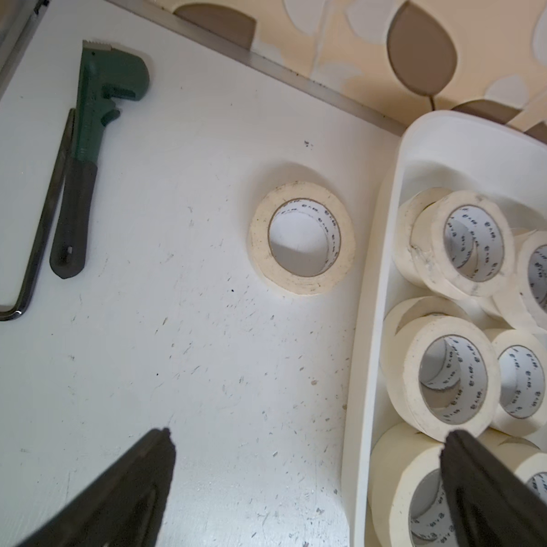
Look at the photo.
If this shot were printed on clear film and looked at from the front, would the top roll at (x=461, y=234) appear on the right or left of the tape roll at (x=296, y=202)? right
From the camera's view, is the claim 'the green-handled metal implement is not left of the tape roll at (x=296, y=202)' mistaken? yes
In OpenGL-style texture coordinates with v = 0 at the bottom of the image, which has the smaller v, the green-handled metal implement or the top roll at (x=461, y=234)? the top roll
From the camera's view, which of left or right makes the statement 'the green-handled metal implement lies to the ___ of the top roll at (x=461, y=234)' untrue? right
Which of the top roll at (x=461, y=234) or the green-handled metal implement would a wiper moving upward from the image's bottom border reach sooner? the top roll
